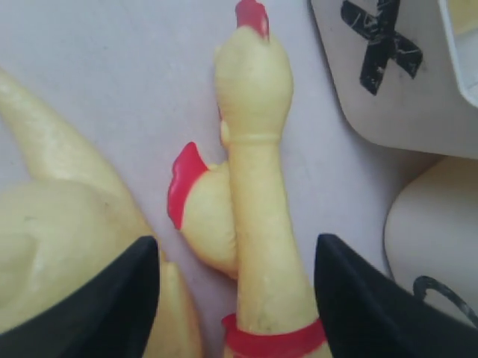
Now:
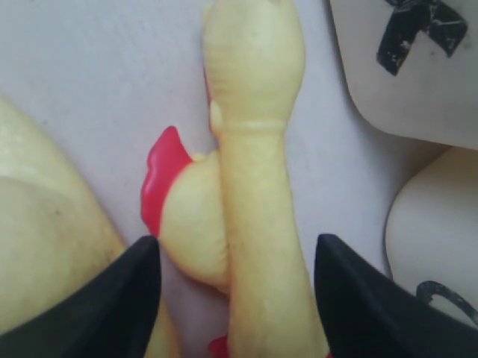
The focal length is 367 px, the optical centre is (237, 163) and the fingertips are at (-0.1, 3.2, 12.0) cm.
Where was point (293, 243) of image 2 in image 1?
[287, 230]
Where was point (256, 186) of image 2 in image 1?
[255, 185]
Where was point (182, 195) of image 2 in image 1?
[199, 195]
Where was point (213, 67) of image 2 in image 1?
[221, 95]
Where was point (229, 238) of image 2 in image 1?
[237, 229]
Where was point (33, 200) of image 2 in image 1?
[89, 196]
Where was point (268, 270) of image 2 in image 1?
[266, 251]
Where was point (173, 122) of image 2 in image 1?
[193, 139]
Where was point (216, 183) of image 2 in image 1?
[227, 186]
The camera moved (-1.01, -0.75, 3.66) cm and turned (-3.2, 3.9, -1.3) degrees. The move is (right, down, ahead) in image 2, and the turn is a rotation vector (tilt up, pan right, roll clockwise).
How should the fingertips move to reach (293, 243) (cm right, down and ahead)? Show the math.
In image 1: (287, 230)
Lens distortion: small
With the camera's turn undone = (287, 230) rotated by (3.2, -3.9, 1.3) degrees = (260, 209)
Disparity in y = 209 - 243 = -34 px
Pixels from centre = 209 - 163 = 46 px
Depth = (focal length · move down - pixels from centre · move ahead) / disparity = (367 · (-0.75) - 46 · 3.66) / (-34) = (-275.25 - 168.36) / (-34) = -443.61 / (-34) = 13.0 cm
Right of the camera = (x - centre x) · depth / focal length = (293 - 237) · 13.0 / 367 = 2.0 cm
Down from the camera = (y - centre y) · depth / focal length = (243 - 163) · 13.0 / 367 = 2.8 cm
From the fingertips = (right, down, depth) - fingertips = (2.0, 2.8, 13.0) - (-0.1, 3.2, 12.0) = (2.1, -0.4, 1.0) cm
Between the fingers? maybe
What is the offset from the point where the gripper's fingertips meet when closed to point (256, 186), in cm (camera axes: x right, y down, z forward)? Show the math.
In image 1: (255, 185)
Lens distortion: small
With the camera's turn undone = (255, 185) rotated by (3.2, -3.9, 1.3) degrees = (230, 165)
Disparity in x = 230 - 256 = -26 px
Pixels from centre = 230 - 237 = -7 px
Depth = (focal length · move right - pixels from centre · move ahead) / disparity = (367 · (-1.01) - (-7) · 3.66) / (-26) = (-370.67 - (-25.62)) / (-26) = -345.05 / (-26) = 13.3 cm
Right of the camera = (x - centre x) · depth / focal length = (256 - 237) · 13.3 / 367 = 0.7 cm
Down from the camera = (y - centre y) · depth / focal length = (186 - 163) · 13.3 / 367 = 0.8 cm
From the fingertips = (right, down, depth) - fingertips = (0.7, 0.8, 13.3) - (-0.1, 3.2, 12.0) = (0.8, -2.4, 1.3) cm
Between the fingers? no
